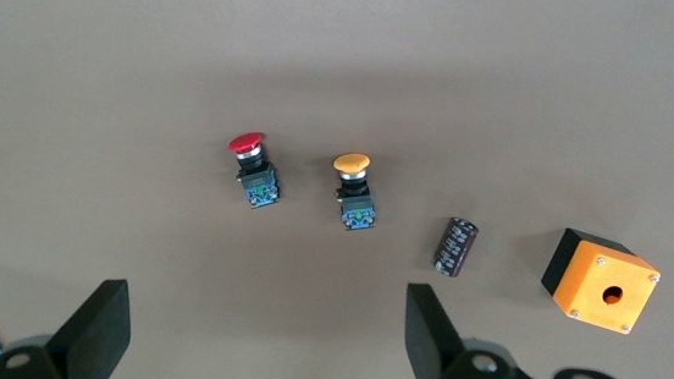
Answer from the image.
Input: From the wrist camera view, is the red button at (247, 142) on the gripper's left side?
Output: Yes.
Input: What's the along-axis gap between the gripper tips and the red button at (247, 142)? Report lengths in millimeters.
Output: 352 mm or so.
